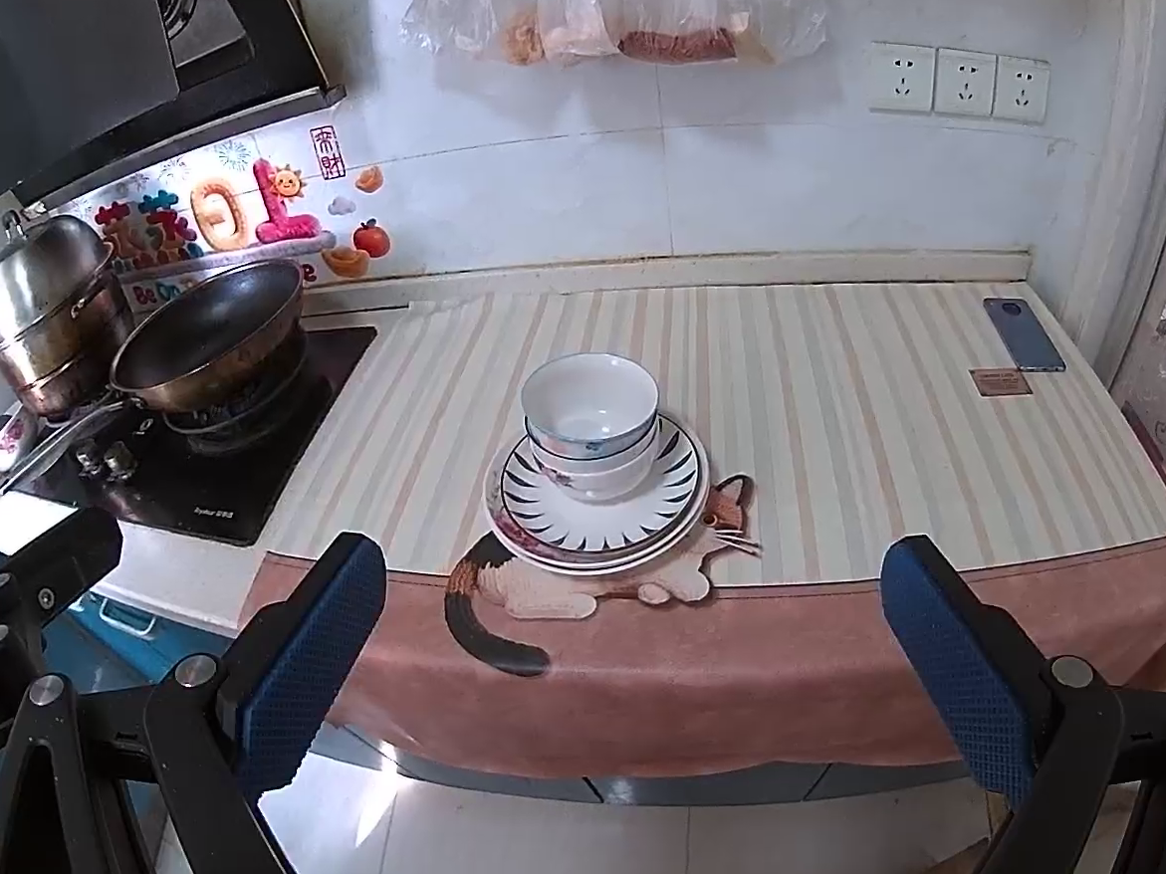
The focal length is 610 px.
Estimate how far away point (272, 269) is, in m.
0.720
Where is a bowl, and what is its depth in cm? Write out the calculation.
Location: (587, 404)
Opposite edges: (523, 407), (656, 407)
Span in pixels = 656 - 523 = 133 px
True span: about 10.7 cm
Depth = focal length * true span / span in pixels = 610 * 10.7 / 133 = 49.1 cm
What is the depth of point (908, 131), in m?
0.664
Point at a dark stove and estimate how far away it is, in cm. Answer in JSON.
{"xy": [212, 472], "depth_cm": 60.7}
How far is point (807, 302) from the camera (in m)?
0.762
